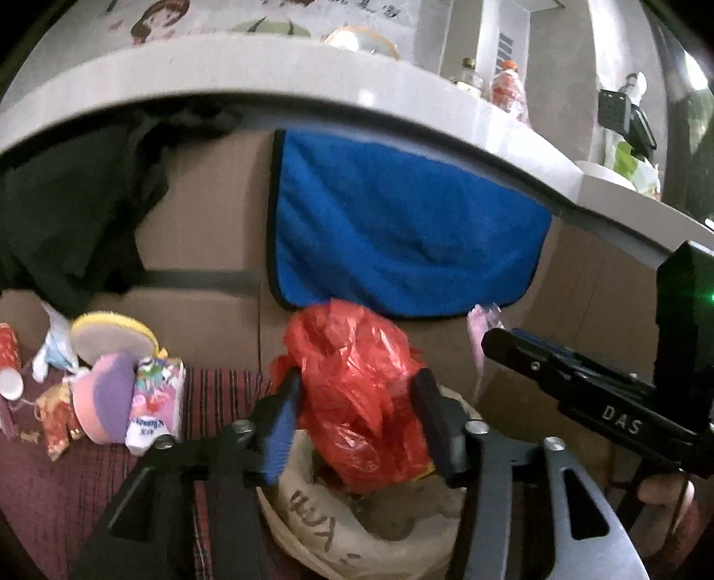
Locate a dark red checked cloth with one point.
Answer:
(53, 481)

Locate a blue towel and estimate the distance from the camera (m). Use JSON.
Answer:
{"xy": [401, 241], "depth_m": 0.259}

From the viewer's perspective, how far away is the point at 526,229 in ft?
0.990

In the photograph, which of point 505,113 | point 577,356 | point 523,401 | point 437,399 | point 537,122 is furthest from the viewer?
point 537,122

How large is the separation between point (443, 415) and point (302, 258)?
0.612 ft

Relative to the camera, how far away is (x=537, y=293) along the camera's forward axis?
388mm

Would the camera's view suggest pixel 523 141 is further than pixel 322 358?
Yes

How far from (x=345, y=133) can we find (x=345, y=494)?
325 mm

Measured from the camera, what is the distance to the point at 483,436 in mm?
70

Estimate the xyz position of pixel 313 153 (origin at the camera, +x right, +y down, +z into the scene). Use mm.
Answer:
(-36, -120, 199)

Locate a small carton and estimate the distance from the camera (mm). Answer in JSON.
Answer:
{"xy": [156, 401], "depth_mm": 195}

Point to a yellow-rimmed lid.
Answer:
(111, 338)

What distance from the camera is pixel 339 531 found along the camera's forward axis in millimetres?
157

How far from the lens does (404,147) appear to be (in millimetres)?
230

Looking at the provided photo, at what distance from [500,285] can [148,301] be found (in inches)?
16.56

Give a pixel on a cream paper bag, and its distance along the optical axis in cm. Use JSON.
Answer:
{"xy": [321, 504], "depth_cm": 17.7}

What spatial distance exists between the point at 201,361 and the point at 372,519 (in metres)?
0.244

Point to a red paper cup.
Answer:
(9, 357)

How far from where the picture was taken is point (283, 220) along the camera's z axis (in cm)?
21.4

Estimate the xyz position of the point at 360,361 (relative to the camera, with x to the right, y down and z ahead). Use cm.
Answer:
(0.1, 2.6, 11.7)

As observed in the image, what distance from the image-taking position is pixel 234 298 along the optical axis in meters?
0.253

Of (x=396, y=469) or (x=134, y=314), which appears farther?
(x=134, y=314)

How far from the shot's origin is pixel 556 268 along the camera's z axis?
352mm
